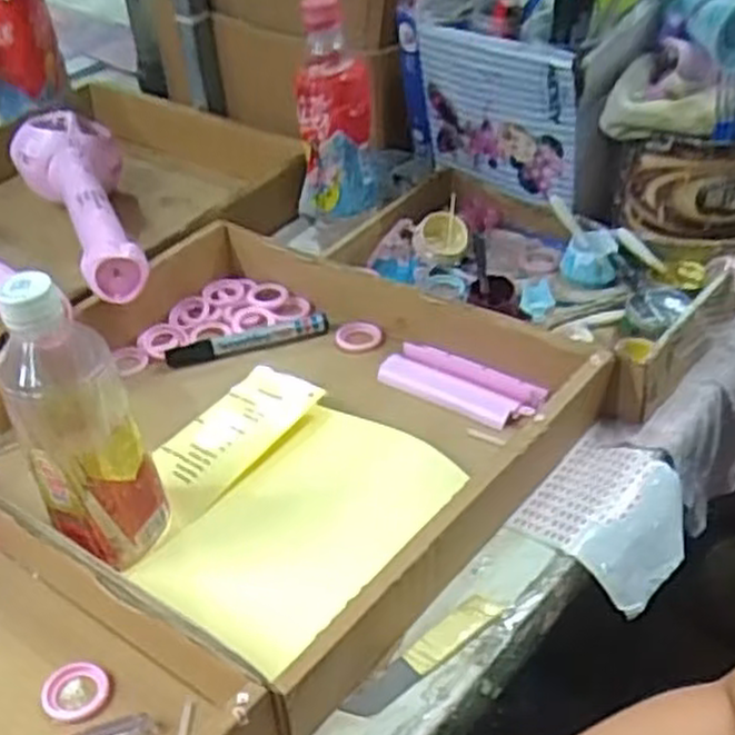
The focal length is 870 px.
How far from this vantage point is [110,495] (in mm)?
503

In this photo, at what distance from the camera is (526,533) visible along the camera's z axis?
22.00 inches

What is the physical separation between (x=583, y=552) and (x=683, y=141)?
1.155 ft

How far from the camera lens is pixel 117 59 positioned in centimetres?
123.3

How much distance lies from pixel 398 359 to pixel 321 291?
4.33 inches

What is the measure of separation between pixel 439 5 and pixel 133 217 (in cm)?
34.9

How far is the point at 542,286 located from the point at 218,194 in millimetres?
354

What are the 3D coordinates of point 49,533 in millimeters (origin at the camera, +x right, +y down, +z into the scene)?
(-186, 97, 490)

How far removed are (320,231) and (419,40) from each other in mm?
176

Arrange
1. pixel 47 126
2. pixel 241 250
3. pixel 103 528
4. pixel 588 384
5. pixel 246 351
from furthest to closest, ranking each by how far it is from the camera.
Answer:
pixel 47 126, pixel 241 250, pixel 246 351, pixel 588 384, pixel 103 528

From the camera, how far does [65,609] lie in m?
0.511

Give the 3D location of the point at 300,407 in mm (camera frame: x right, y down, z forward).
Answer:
(-49, 32, 635)

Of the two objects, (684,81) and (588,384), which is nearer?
(588,384)

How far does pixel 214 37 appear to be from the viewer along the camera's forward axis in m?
0.933

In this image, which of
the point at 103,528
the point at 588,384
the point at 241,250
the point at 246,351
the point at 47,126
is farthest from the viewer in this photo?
the point at 47,126

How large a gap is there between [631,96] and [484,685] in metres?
0.497

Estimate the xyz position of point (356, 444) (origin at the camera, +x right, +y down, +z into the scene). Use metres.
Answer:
(-0.008, 0.056, 0.608)

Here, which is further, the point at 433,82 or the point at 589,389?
the point at 433,82

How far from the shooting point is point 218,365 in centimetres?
70.1

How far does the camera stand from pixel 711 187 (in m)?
0.737

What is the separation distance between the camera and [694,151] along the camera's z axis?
2.394 ft

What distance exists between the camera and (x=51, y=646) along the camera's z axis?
1.607 feet

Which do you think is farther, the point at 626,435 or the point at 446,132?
the point at 446,132
